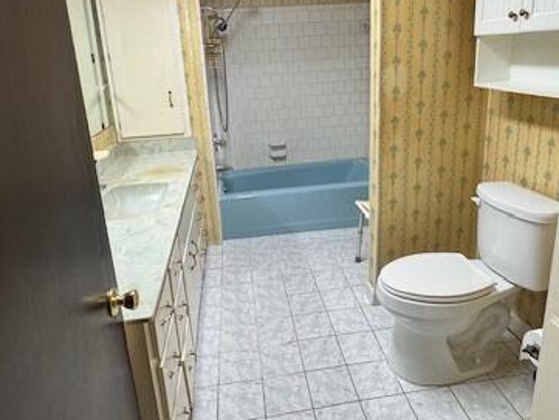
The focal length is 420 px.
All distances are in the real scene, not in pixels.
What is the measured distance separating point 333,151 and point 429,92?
6.85 ft

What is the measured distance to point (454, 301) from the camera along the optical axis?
1821 millimetres

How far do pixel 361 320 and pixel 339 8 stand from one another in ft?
9.20

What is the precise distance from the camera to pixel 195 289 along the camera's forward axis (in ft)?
7.74

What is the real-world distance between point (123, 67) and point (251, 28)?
4.82ft

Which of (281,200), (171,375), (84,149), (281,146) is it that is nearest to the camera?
(84,149)

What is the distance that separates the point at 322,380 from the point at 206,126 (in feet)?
5.86

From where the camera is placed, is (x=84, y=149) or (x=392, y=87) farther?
(x=392, y=87)

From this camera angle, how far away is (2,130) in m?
0.54

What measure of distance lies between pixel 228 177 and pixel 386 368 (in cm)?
243

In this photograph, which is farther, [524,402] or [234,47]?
[234,47]

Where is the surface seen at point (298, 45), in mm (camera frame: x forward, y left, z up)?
(3770, -177, 1577)

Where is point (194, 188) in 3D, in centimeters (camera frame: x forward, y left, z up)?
(266, 54, 16)

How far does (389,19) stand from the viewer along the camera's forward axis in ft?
6.38

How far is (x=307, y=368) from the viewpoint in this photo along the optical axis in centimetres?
215

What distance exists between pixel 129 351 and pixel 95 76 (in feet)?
6.08

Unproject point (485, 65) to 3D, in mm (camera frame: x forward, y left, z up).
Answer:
(1966, -1021, 721)

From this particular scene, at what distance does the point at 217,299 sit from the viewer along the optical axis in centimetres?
274

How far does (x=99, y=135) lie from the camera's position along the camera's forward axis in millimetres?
2505

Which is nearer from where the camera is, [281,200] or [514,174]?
[514,174]

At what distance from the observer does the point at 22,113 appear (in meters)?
0.60

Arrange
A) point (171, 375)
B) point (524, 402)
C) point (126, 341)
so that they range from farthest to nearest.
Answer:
point (524, 402), point (171, 375), point (126, 341)

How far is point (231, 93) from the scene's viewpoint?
12.6 ft
